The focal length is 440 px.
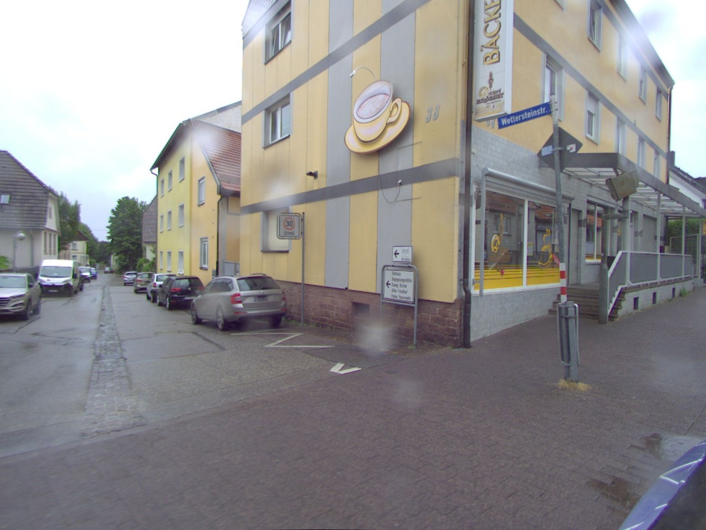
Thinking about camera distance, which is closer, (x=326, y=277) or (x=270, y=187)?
(x=326, y=277)

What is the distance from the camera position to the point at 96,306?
21.4 metres

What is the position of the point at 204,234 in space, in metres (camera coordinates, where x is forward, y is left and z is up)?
(21.83, 7.61, 1.50)

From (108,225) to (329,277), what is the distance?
78.6 m

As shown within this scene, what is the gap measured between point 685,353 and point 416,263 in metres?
4.44

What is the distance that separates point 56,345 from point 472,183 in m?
9.48

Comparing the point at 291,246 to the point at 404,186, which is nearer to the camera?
the point at 404,186

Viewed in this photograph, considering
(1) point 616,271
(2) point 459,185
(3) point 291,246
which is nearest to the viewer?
(2) point 459,185

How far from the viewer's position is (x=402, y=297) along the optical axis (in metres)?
8.64

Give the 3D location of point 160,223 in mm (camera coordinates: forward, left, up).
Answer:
(35612, 16126, 3337)

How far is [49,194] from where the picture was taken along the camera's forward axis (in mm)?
33448

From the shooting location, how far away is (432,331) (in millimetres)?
8409

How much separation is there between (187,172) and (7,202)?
17040 mm

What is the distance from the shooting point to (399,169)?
29.7 ft

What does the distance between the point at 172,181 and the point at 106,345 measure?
2254cm

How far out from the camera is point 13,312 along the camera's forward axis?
47.3 feet

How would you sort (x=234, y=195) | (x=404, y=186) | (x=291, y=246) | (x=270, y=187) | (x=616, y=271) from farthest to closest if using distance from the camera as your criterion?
(x=234, y=195) → (x=270, y=187) → (x=291, y=246) → (x=616, y=271) → (x=404, y=186)

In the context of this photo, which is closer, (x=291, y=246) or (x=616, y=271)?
(x=616, y=271)

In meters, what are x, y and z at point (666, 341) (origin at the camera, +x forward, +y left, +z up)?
(8.23, -5.55, -1.30)

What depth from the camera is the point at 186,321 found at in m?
14.5

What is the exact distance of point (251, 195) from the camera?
1543 cm

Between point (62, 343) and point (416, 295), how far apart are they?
8.20 meters

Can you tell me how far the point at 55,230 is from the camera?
37025 mm
